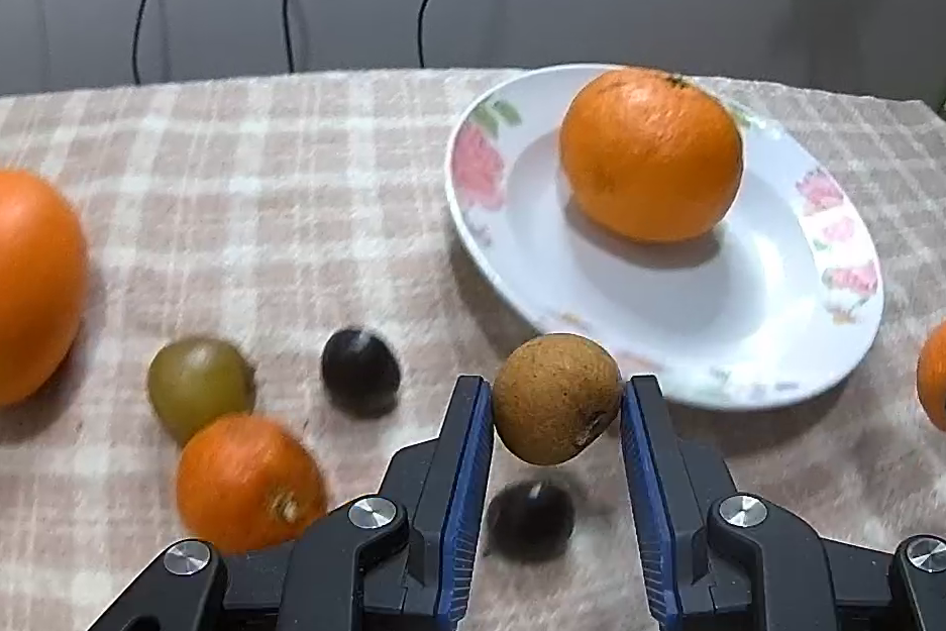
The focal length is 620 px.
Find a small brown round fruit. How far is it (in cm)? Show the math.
Position in the image: (555, 395)
Endpoints: (514, 351), (592, 440)
Size in pixels = √((592 - 514)² + (440 - 351)²) = 118 px
True size ≈ 2.4 cm
Depth = focal length × true size / size in pixels = 620 × 2.4 / 118 = 12.6 cm
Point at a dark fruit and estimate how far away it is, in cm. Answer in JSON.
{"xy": [358, 363], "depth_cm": 16.8}
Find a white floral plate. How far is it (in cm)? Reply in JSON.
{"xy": [762, 313], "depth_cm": 23.7}
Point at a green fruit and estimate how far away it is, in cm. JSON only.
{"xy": [202, 382], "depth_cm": 14.3}
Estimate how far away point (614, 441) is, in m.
0.192
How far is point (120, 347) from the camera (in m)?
0.165
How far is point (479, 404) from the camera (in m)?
0.111
